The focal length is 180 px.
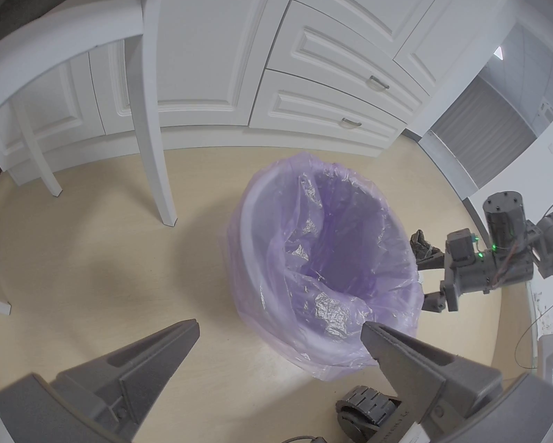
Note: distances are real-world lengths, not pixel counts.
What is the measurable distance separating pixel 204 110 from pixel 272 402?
2.213 feet

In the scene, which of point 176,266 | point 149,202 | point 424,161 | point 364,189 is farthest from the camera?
point 424,161

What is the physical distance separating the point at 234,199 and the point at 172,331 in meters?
0.41

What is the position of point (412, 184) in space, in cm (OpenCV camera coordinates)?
(86.2, -24.7, 97.7)

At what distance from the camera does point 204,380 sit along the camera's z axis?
230mm

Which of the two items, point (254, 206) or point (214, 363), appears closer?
point (254, 206)

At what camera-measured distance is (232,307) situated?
320 mm

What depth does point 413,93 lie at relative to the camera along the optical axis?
0.55 m

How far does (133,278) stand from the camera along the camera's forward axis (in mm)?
282

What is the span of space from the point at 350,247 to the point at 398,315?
0.14m

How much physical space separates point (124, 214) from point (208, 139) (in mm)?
321

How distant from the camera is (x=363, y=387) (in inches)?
9.68

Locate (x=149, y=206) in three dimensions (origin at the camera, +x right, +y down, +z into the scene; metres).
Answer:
(-0.298, -0.038, 0.372)

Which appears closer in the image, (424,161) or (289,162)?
(289,162)

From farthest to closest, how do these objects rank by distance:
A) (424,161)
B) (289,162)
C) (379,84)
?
(424,161) → (379,84) → (289,162)

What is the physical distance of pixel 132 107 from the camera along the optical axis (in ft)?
0.51

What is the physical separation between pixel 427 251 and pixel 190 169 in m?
0.69

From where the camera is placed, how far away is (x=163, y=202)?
0.30 metres

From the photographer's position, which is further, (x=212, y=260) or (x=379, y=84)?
(x=379, y=84)

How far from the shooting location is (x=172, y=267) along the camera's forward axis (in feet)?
1.06

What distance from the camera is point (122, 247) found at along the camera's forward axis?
0.30 m

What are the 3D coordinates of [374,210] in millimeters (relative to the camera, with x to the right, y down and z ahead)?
(143, -18, 245)

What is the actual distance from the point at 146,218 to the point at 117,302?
7.43 inches
